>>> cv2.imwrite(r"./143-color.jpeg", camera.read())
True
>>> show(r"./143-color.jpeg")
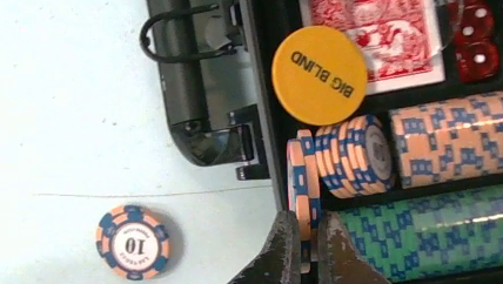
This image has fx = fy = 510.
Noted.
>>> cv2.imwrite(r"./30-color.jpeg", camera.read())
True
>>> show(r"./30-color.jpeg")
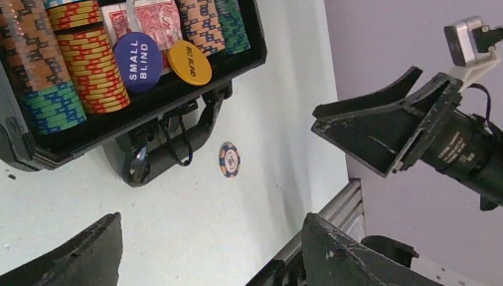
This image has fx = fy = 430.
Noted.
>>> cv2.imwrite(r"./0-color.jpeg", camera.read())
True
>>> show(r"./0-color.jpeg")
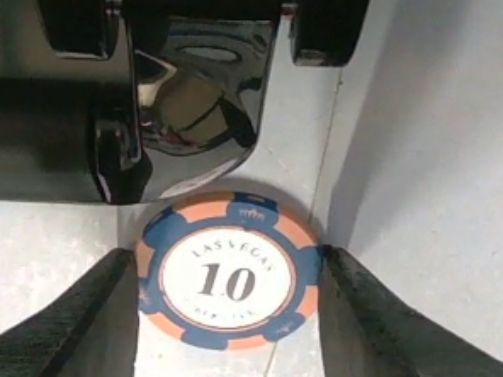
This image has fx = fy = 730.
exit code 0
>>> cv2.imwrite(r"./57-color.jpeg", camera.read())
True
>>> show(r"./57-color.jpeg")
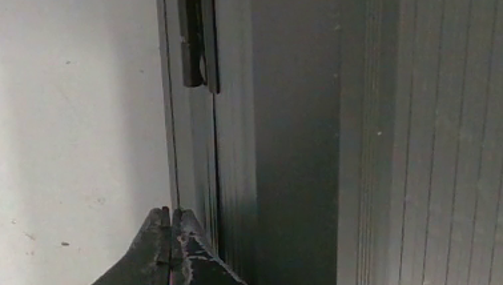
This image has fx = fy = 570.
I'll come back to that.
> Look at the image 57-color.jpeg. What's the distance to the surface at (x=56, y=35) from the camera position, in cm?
16.7
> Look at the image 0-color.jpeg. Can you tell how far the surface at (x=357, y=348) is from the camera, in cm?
9.8
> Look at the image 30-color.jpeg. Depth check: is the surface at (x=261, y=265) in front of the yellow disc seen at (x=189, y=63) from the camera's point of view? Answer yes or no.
No.
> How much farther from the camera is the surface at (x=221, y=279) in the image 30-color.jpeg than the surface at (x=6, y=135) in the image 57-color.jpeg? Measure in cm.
30.8
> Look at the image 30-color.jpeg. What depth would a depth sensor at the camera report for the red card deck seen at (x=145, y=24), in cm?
35.5
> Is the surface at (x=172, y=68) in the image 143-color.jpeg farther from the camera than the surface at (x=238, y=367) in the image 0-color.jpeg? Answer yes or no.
Yes.
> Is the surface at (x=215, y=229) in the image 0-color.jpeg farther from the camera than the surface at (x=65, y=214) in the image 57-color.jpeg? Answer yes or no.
No.
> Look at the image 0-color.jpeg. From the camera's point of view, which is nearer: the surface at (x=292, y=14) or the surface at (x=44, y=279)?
surface at (x=292, y=14)
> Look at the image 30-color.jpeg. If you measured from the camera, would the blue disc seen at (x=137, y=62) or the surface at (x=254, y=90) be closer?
blue disc seen at (x=137, y=62)
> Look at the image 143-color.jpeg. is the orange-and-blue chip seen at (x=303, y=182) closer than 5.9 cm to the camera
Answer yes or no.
No.
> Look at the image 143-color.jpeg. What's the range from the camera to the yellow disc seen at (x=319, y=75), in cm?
24.1
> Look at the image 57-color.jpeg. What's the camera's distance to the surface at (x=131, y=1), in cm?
17.2
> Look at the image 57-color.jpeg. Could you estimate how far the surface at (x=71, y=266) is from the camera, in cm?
18.9
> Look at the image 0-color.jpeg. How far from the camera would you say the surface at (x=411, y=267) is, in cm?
15.2
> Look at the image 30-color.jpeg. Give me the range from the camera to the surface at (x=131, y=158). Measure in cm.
33.1
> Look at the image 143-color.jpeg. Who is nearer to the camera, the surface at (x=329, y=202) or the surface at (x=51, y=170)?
surface at (x=329, y=202)
